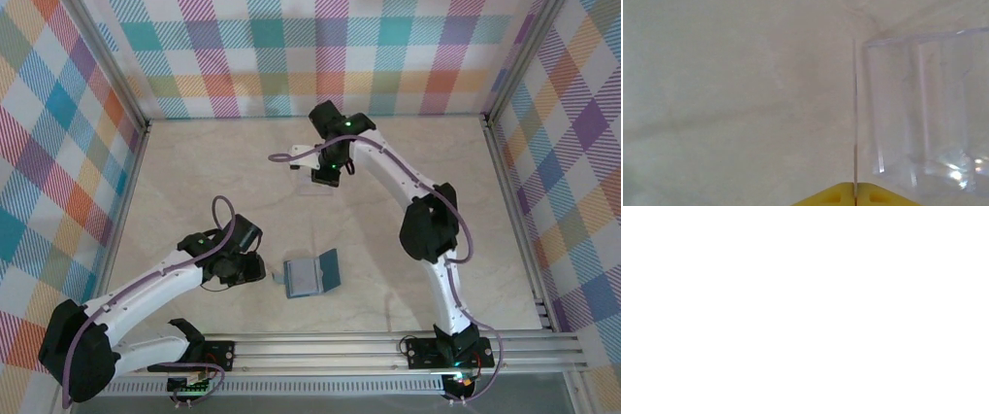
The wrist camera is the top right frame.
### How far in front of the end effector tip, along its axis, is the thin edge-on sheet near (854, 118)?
It's 12.3 cm.

